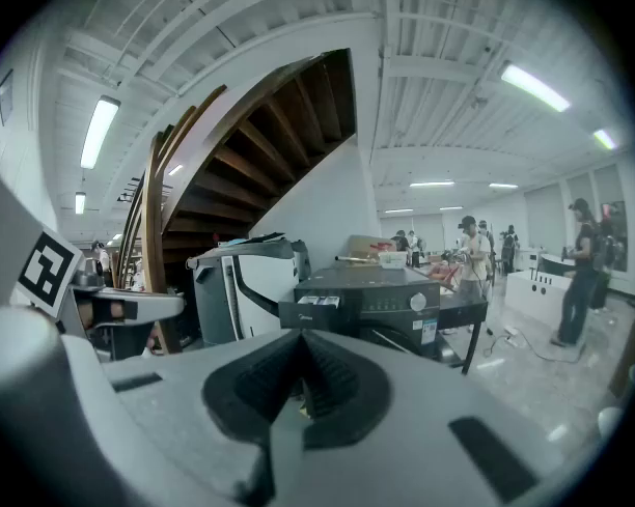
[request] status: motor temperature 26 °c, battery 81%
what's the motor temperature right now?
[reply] the motor temperature is 26 °c.
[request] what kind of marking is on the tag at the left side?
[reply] it has a blocky black and white pattern, like a fiducial marker.
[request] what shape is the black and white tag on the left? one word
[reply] square
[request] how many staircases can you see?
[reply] just one
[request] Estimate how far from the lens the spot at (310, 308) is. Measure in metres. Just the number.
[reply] 0.46
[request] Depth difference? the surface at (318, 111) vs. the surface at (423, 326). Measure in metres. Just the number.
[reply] 0.75
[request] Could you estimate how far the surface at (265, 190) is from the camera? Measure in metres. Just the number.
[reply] 1.71
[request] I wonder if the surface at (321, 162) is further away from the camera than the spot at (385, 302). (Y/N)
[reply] Y
